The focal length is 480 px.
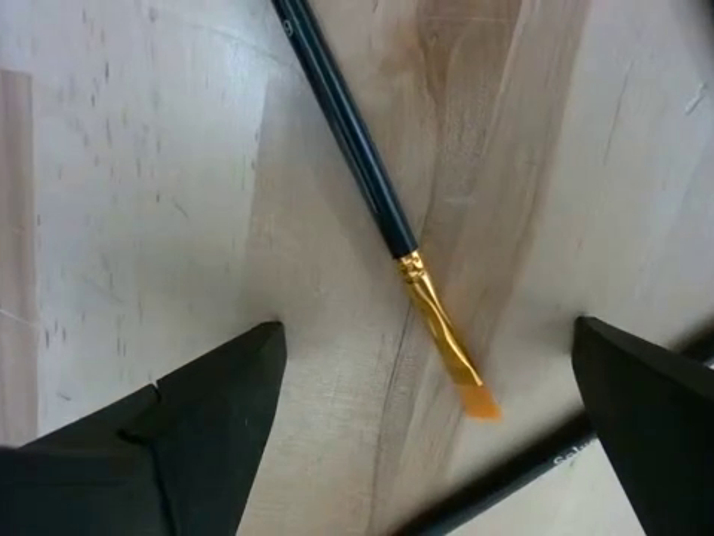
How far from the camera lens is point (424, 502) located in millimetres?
131

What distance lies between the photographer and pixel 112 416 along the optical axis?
6.7 cm

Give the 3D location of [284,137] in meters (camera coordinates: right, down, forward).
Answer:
(-0.015, -0.027, 0.101)

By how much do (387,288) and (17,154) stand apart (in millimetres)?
81

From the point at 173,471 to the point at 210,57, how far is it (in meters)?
0.074

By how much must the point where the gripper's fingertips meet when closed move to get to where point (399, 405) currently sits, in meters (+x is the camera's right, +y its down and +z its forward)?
(-0.008, 0.017, 0.016)

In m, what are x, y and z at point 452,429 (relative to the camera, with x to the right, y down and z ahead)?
(0.025, 0.042, 0.126)

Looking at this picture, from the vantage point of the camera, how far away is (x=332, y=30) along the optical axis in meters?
0.097

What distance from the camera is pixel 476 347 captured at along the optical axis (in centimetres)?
11.8

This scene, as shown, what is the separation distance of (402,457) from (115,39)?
11.6 cm

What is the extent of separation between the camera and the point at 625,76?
9.7 cm

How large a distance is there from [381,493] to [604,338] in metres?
0.077

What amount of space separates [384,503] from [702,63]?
131mm

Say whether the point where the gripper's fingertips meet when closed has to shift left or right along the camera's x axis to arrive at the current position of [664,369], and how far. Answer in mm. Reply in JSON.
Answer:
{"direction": "right", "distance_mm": 31}

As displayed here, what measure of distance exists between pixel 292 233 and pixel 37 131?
0.053 meters

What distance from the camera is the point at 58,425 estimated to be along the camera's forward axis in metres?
0.123

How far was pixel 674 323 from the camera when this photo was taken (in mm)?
113

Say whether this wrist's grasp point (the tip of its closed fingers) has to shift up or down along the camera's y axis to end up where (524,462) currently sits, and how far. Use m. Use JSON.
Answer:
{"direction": "down", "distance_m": 0.033}

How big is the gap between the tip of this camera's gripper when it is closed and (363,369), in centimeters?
2.2

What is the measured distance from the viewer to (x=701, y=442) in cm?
6.5

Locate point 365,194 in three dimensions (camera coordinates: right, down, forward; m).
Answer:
(0.002, -0.015, 0.102)

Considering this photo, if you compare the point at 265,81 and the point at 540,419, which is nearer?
the point at 265,81

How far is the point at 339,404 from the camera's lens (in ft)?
0.406

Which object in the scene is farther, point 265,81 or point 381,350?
point 381,350
